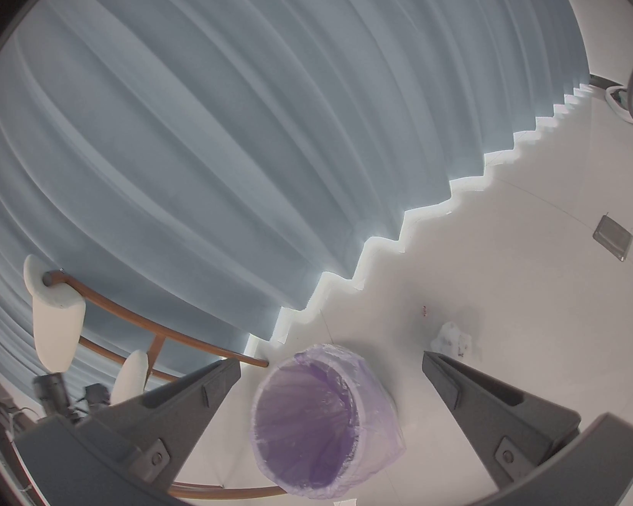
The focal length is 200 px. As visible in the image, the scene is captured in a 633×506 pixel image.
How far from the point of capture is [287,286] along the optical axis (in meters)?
0.629

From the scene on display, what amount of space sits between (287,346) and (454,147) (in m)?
0.851

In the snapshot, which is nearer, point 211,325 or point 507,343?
point 507,343

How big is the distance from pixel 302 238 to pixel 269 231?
4.03 inches

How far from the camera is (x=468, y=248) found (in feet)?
1.559

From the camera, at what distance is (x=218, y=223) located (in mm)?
472

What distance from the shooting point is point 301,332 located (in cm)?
62.6

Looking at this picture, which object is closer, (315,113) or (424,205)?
(315,113)

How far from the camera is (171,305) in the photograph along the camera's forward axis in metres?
0.515

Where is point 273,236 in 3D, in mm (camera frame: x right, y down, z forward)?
(-126, -51, 585)

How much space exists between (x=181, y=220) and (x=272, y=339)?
1.612 ft

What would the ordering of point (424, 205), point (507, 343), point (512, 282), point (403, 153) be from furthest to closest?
1. point (424, 205)
2. point (403, 153)
3. point (512, 282)
4. point (507, 343)

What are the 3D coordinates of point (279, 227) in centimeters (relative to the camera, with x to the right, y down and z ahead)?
(-10.6, -7.3, 56.9)

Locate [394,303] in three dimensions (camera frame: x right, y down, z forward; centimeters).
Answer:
(22.2, 14.3, 52.9)

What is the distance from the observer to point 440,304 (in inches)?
17.37

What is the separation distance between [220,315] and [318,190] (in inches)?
19.26

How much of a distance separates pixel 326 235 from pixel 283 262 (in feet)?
0.537

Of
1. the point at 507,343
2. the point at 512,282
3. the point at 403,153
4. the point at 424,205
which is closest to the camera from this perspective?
the point at 507,343

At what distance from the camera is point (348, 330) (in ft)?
1.856

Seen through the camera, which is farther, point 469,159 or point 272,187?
point 469,159

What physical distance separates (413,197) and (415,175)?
0.091m

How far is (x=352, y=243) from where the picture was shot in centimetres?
64.1

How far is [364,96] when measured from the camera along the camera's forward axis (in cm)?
38.9
